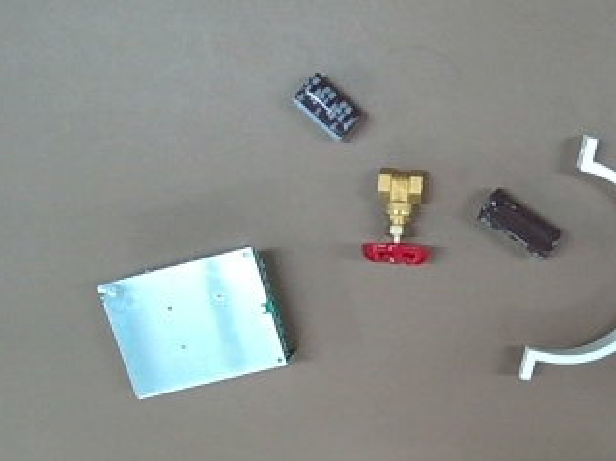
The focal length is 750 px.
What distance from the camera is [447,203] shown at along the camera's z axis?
0.595 metres

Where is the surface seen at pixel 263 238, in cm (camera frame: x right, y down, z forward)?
(-3.4, 0.7, 62.8)

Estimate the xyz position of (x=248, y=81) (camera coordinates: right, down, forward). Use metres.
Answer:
(-0.045, -0.116, 0.612)

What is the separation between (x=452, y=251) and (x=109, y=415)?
333mm

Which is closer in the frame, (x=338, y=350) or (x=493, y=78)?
(x=493, y=78)

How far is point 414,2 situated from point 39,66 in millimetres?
302

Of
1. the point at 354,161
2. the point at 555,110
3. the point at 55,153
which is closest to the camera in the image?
the point at 555,110

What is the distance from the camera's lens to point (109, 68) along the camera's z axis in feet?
2.074

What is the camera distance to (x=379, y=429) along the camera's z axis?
0.633 metres

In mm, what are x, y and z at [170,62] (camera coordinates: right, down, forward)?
(-105, -131, 622)

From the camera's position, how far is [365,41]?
590 millimetres

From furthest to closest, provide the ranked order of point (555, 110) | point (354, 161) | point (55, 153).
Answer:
point (55, 153) > point (354, 161) > point (555, 110)

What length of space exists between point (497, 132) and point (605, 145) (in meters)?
0.086

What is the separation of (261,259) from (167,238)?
3.16 inches

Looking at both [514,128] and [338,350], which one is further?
[338,350]

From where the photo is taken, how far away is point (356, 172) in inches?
23.85

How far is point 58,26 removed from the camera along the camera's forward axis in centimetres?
63.5

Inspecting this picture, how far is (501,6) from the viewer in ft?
1.859

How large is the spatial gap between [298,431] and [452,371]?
0.145 m

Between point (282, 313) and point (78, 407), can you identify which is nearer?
point (282, 313)

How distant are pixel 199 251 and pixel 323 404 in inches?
6.49

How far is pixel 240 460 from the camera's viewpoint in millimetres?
661

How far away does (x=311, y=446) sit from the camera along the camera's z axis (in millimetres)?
647
